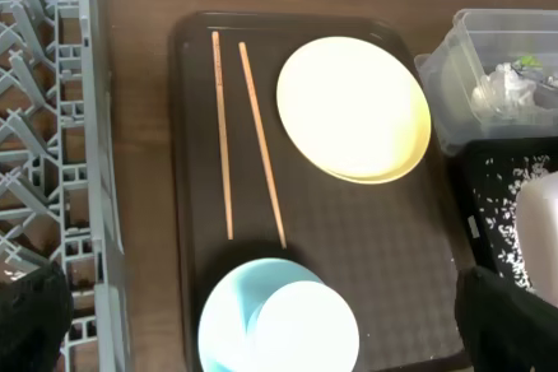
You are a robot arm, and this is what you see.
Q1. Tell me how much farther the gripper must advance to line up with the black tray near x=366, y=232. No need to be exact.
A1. 27 cm

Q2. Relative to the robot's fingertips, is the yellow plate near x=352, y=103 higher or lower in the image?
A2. higher

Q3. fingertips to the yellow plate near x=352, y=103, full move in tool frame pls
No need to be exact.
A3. right by 11 cm, down by 10 cm, forward by 39 cm

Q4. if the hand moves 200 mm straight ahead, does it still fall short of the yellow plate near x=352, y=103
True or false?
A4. true

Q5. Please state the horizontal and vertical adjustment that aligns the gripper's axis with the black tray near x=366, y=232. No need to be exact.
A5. right by 11 cm, down by 20 cm

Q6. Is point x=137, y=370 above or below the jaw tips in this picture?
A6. below

